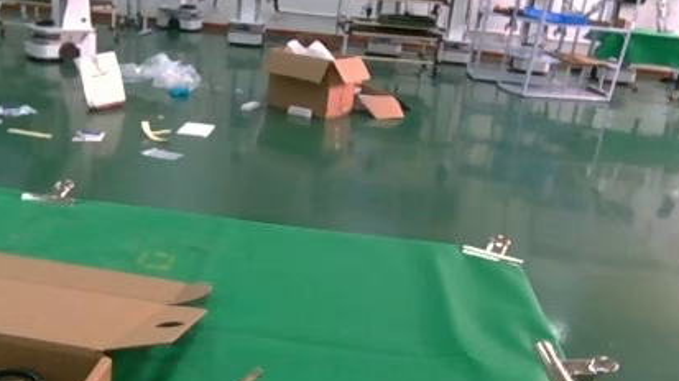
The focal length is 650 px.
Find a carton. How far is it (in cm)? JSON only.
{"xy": [313, 82], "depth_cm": 456.1}
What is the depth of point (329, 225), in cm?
294.1
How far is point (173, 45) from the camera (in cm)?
657.3
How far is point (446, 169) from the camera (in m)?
3.822
